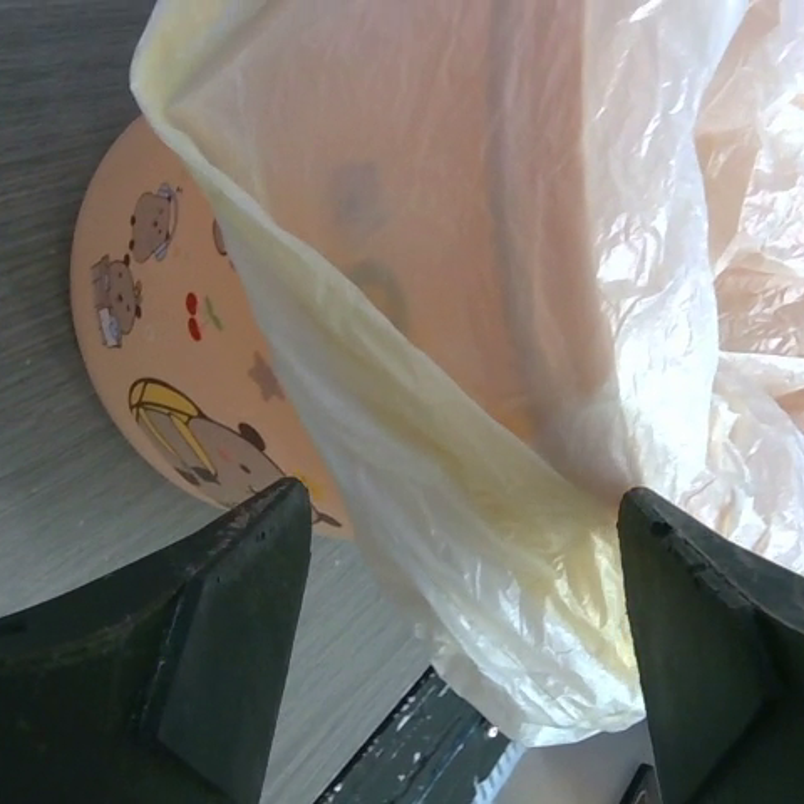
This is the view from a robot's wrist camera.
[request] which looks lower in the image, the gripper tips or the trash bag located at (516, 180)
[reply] the gripper tips
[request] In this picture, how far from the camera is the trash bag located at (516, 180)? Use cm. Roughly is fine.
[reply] 13 centimetres
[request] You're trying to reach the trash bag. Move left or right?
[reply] right
